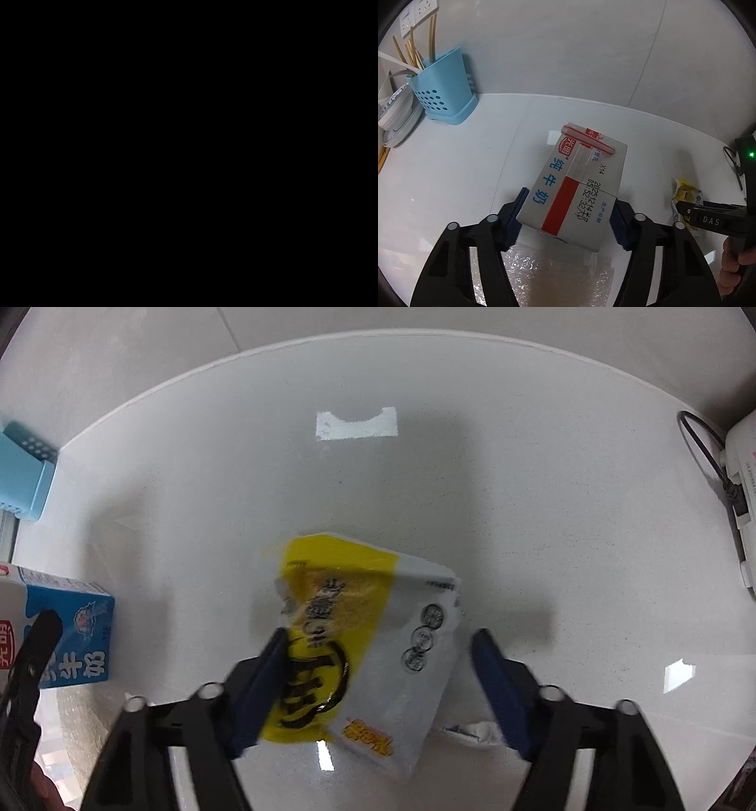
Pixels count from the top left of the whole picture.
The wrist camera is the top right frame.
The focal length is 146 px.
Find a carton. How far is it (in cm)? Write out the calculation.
Location: (574, 189)
Edges: (542, 170), (615, 201)
Apparent size = √((615 − 542)² + (201 − 170)²) = 79 px
True size ≈ 3.9 cm
Depth = focal length × true size / apparent size = 146 × 3.9 / 79 = 7.2 cm
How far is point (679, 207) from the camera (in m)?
0.112
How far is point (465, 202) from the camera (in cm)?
14.9
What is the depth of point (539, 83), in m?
0.240
